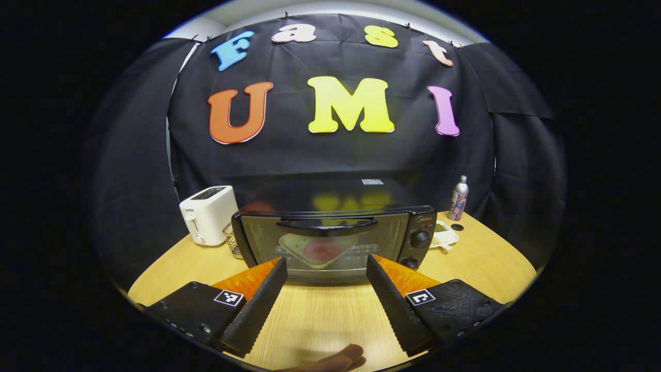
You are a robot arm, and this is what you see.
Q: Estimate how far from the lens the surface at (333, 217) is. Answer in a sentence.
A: Its depth is about 21.0cm.
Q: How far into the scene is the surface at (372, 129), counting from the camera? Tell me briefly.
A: 56.1cm or so.
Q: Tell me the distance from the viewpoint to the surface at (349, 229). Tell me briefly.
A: 19.2cm from the camera.
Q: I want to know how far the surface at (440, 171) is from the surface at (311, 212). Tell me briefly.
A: approx 64.0cm
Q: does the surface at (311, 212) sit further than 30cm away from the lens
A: nope
